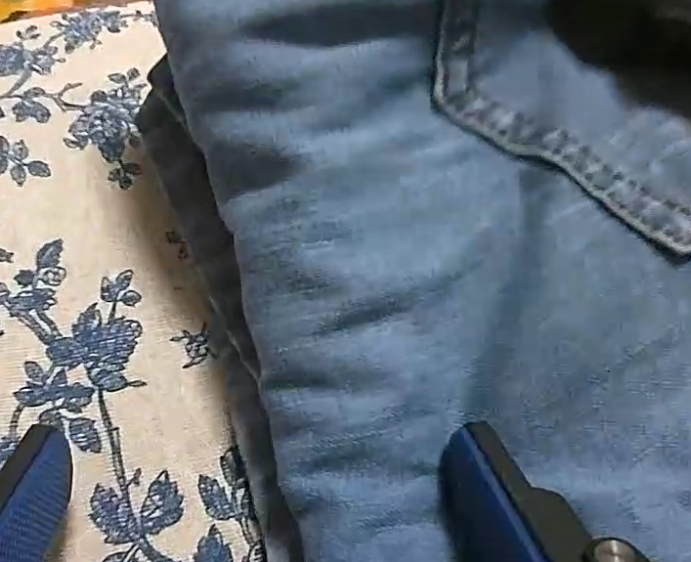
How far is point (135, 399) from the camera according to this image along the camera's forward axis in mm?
136

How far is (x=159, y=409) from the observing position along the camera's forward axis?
13.6 cm

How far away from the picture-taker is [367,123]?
127 mm

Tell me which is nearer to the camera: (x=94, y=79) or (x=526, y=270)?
(x=526, y=270)

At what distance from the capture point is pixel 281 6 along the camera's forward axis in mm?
121

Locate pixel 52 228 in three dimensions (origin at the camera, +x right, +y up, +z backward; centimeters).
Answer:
(-8.4, 1.5, -15.9)

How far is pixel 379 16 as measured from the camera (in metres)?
0.128

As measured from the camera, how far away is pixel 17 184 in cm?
16.5

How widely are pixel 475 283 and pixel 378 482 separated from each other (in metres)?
0.046

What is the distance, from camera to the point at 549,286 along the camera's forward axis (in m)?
0.129

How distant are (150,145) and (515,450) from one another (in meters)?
0.134

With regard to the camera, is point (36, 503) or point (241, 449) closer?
point (36, 503)

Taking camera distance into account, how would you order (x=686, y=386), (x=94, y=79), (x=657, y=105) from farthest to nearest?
(x=94, y=79) > (x=657, y=105) > (x=686, y=386)

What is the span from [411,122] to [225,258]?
2.27 inches

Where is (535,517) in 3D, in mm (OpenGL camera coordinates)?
(30, -36, -84)

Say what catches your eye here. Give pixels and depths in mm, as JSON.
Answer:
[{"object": "blue-flowered bedspread", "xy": [77, 312], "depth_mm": 145}]

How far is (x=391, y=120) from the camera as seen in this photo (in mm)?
130

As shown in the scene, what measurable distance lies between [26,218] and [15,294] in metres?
0.027
